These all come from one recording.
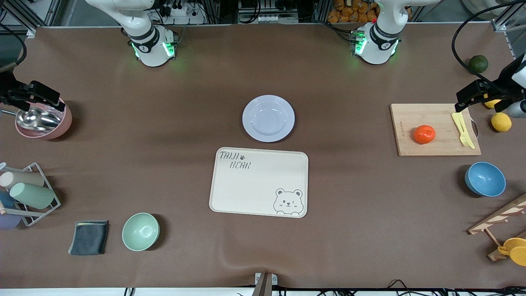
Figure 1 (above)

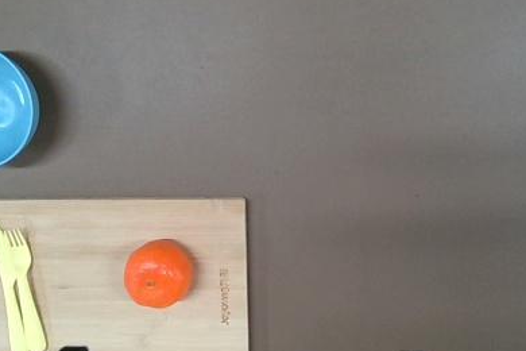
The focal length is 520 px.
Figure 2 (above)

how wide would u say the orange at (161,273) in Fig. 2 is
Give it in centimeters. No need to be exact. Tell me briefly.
The physical width of the orange at (161,273) in Fig. 2 comes out to 8 centimetres.
